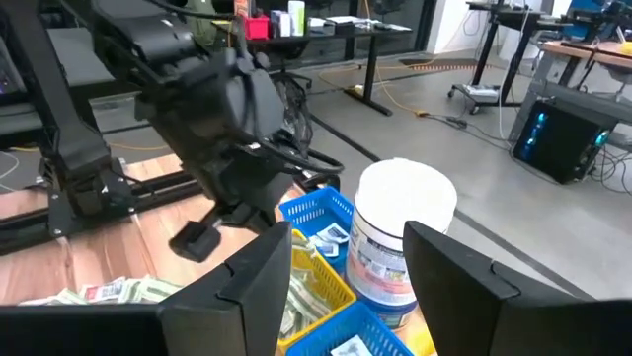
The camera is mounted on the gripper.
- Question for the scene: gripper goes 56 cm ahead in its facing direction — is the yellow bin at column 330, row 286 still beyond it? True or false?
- False
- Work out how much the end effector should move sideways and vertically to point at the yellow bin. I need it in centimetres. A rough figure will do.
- Left by 0 cm, down by 24 cm
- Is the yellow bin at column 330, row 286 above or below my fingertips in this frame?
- Below
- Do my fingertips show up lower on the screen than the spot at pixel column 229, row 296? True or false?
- False
